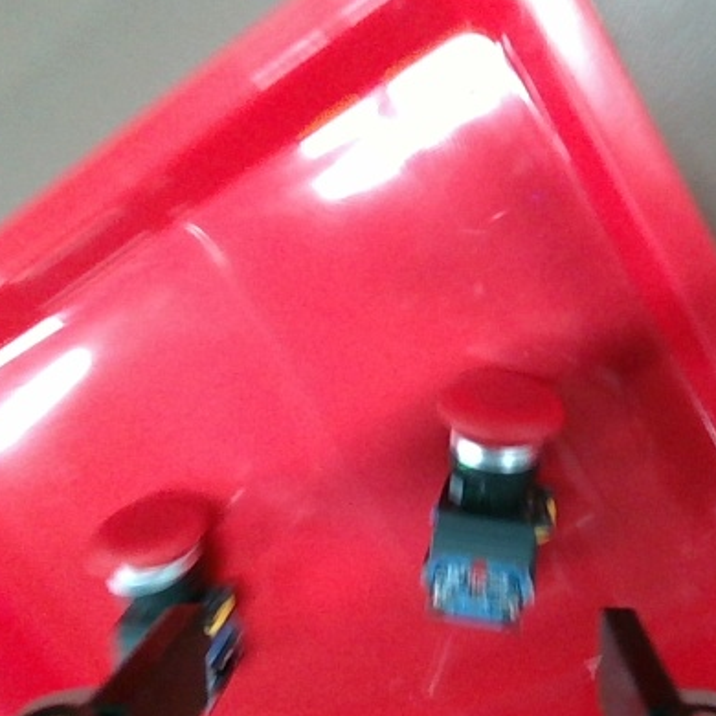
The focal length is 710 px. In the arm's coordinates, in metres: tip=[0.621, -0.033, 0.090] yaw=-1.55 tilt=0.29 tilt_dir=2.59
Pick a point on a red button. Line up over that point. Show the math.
Red button: at (500, 406)
Where the gripper would land: (449, 487)
Error right in the image: about 0.015 m
Error up in the image: about 0.024 m
Image right, in the arm's axes = (cos(yaw), sin(yaw)) = (cos(-1.55), sin(-1.55)) = (0.021, -1.000)
Image up, in the arm's axes = (-sin(yaw), cos(yaw)) = (1.000, 0.021)
Move = error right * image right + error up * image up = 0.015 * (0.021, -1.000) + 0.024 * (1.000, 0.021) = (0.024, -0.014) m
Goal = tip + move = (0.621, -0.033) + (0.024, -0.014) = (0.645, -0.047) m
Length of the move = sqrt(0.024^2 + (-0.014)^2) = 0.028 m
Lined up before moving (within 0.02 m)? 0.028 >= 0.02, so no
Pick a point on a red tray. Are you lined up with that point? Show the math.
Red tray: at (417, 184)
Where the gripper would land: (449, 487)
Error right in the image: about -0.013 m
Error up in the image: about 0.090 m
Image right, in the arm's axes = (cos(yaw), sin(yaw)) = (cos(-1.55), sin(-1.55)) = (0.021, -1.000)
Image up, in the arm's axes = (-sin(yaw), cos(yaw)) = (1.000, 0.021)
Move = error right * image right + error up * image up = -0.013 * (0.021, -1.000) + 0.090 * (1.000, 0.021) = (0.090, 0.015) m
Goal = tip + move = (0.621, -0.033) + (0.090, 0.015) = (0.711, -0.018) m
Length of the move = sqrt(0.090^2 + 0.015^2) = 0.091 m
Lined up (within 0.02 m)? 0.091 >= 0.02, so no
